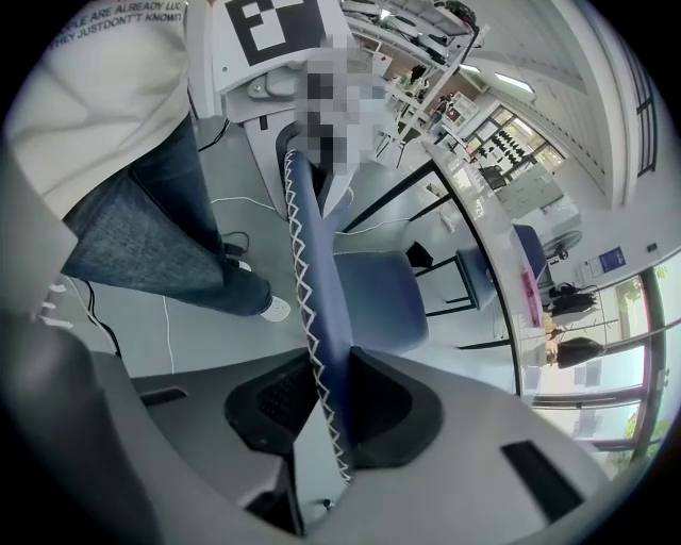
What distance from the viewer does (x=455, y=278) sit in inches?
54.21

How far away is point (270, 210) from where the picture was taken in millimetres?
1015

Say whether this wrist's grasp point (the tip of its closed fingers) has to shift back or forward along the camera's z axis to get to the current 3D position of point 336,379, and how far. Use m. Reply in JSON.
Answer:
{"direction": "back", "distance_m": 0.025}

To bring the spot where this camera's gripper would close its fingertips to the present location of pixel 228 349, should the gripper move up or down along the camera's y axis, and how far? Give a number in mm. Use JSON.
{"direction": "down", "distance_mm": 365}

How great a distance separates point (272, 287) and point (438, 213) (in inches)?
73.37

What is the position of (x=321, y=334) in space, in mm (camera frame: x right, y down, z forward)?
(-11, 37, 89)

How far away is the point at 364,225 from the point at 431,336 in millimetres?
1044

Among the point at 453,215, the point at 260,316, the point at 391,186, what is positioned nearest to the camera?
the point at 260,316

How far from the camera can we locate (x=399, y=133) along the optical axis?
4.272 ft

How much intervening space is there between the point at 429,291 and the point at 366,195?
98.1 centimetres

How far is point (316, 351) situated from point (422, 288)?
4.336 ft

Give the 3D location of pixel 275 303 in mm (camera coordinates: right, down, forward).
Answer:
(-338, 172, 791)

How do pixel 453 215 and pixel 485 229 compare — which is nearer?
pixel 485 229

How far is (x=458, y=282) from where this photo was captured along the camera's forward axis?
4.499ft

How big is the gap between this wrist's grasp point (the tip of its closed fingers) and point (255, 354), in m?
0.869

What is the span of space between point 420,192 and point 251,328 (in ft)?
6.746

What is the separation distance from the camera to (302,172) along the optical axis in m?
0.113

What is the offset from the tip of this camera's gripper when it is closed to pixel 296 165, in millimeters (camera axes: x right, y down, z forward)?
(-28, -138, 7)

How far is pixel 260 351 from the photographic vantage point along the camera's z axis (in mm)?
751

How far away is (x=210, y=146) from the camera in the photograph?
39.20 inches

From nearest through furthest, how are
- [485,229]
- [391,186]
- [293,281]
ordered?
1. [485,229]
2. [293,281]
3. [391,186]

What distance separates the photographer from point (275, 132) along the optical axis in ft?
0.345

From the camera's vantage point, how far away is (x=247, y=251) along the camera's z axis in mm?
898

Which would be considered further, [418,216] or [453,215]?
[453,215]

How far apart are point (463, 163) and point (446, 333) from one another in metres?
1.275

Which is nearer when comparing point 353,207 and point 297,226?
point 297,226

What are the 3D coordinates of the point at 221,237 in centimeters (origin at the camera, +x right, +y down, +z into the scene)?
(-74.6, -20.8, 86.9)
